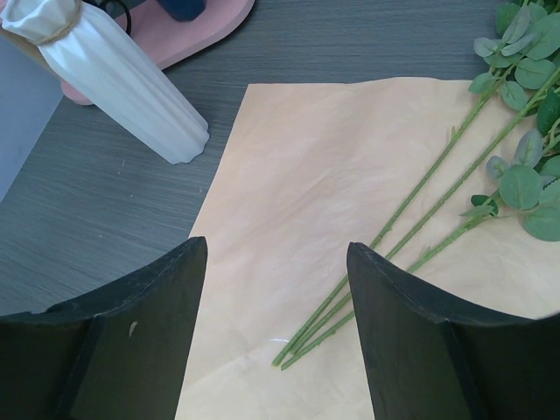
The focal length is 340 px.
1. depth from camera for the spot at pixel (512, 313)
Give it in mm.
293
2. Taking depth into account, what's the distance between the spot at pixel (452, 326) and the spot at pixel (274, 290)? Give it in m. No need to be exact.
0.32
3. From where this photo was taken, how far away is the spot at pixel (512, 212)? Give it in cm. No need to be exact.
31
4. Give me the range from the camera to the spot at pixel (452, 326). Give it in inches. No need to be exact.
2
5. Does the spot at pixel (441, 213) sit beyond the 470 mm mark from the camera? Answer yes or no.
No.
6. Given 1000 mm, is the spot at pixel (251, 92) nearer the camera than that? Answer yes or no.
Yes.
